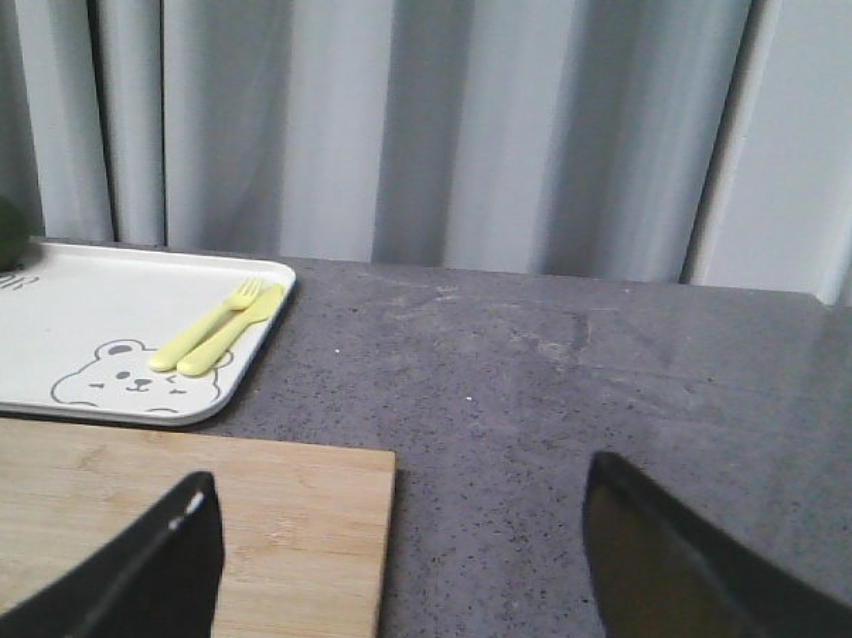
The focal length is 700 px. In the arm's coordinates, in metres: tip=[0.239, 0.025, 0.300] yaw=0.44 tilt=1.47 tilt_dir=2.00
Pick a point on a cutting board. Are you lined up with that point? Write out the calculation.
Cutting board: pixel (38, 491)
Going straight down, the gripper lands: below the image
Gap right in the image: about -0.193 m
Gap up in the image: about 0.206 m
Image right, in the arm's axes = (cos(yaw), sin(yaw)) = (cos(0.44), sin(0.44)) = (0.905, 0.426)
Image up, in the arm's axes = (-sin(yaw), cos(yaw)) = (-0.426, 0.905)
Move = gap right * image right + gap up * image up = -0.193 * (0.905, 0.426) + 0.206 * (-0.426, 0.905) = (-0.262, 0.104) m
New position = tip + move = (0.239, 0.025) + (-0.262, 0.104) = (-0.023, 0.129) m
Length of the move = sqrt((-0.262)^2 + 0.104^2) = 0.282 m
Lined up (within 0.02 m)? 0.282 >= 0.02, so no
